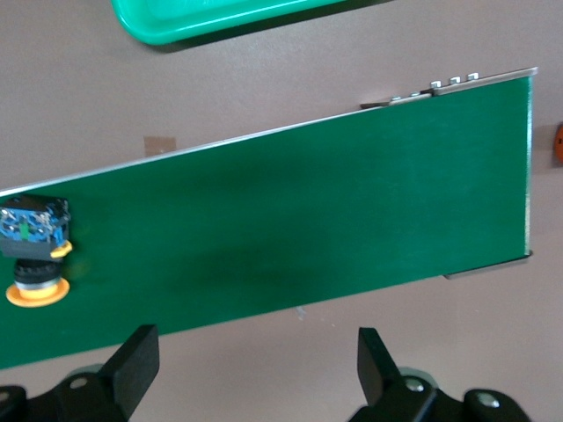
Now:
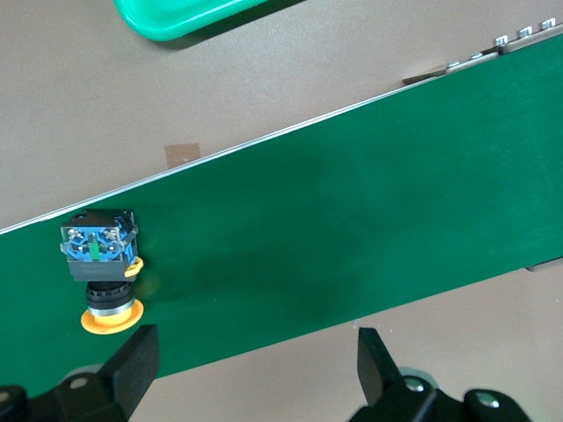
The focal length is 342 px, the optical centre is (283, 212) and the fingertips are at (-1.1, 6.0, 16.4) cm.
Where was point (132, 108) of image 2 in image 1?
[118, 99]
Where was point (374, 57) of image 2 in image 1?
[337, 82]
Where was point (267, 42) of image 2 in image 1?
[246, 57]
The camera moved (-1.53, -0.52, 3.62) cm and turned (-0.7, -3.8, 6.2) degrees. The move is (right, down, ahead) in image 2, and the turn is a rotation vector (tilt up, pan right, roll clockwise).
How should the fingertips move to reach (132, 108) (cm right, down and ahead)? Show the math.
Same point in image 1: (118, 99)
Lens distortion: small
Without the rotation = (118, 99) rotated by (0.7, 3.8, -6.2) degrees = (134, 115)
Parallax in y = 115 - 108 = 7 px, too small to triangulate
Estimated depth ≈ 27.3 cm
Right of the camera ≈ -12.2 cm
Down from the camera ≈ -8.4 cm
From the fingertips = (right, down, depth) - fingertips = (-12.2, -8.4, 27.3) - (-1.1, 6.0, 16.4) = (-11.1, -14.4, 10.9) cm
If I closed now, would that point be between the fingertips? no
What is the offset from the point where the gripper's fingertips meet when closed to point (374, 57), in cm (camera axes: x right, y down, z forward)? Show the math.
Same point in image 1: (337, 82)
Lens distortion: small
Without the rotation = (337, 82) rotated by (0.7, 3.8, -6.2) degrees = (346, 69)
Parallax in x = 346 - 374 = -28 px
Pixels from centre = 346 - 283 = 63 px
Depth = (focal length * move right - pixels from centre * move ahead) / parallax = (342 * (-1.53) - 63 * 3.62) / (-28) = (-523.26 - 228.06) / (-28) = -751.32 / (-28) = 26.8 cm
Right of the camera ≈ 7.2 cm
Down from the camera ≈ -12.3 cm
From the fingertips = (right, down, depth) - fingertips = (7.2, -12.3, 26.8) - (-1.1, 6.0, 16.4) = (8.3, -18.3, 10.4) cm
If I closed now, would that point be between the fingertips? no
